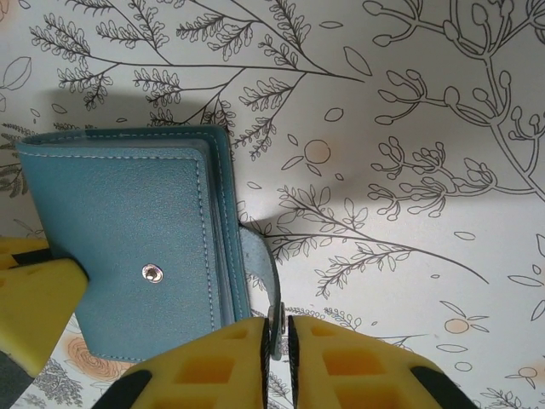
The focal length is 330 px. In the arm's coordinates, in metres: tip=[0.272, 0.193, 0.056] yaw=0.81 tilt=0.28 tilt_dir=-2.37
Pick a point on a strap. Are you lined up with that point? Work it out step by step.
Strap: at (260, 264)
Where the gripper would land: (309, 247)
Gap right in the image ≈ -0.020 m
Gap up in the image ≈ -0.011 m
Image right, in the arm's axes = (cos(yaw), sin(yaw)) = (cos(0.81), sin(0.81)) = (0.689, 0.724)
Image up, in the arm's axes = (-sin(yaw), cos(yaw)) = (-0.724, 0.689)
Move = gap right × image right + gap up × image up = -0.020 × (0.689, 0.724) + (-0.011) × (-0.724, 0.689) = (-0.006, -0.022) m
New position = tip + move = (0.272, 0.193) + (-0.006, -0.022) = (0.266, 0.171) m
Length of the move = √((-0.006)² + (-0.022)²) = 0.023 m
Lined up (within 0.02 m)? 0.023 ≥ 0.02, so no
